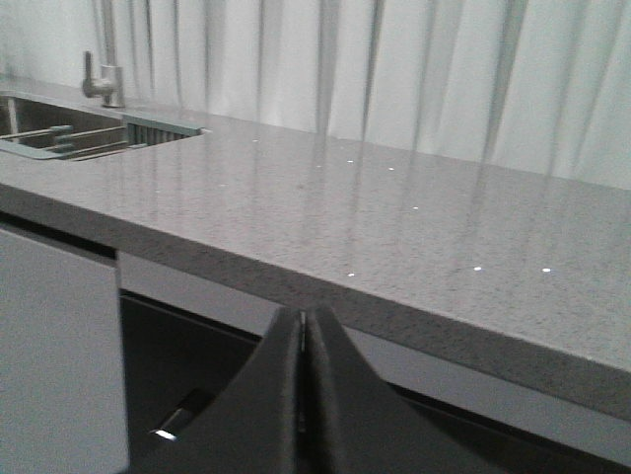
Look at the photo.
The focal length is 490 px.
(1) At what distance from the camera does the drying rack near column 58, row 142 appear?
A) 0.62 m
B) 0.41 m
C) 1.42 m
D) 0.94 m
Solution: D) 0.94 m
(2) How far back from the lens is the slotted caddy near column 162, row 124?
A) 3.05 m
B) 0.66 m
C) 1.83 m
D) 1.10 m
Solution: D) 1.10 m
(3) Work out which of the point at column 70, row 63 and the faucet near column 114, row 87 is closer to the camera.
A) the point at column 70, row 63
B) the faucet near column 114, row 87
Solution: B) the faucet near column 114, row 87
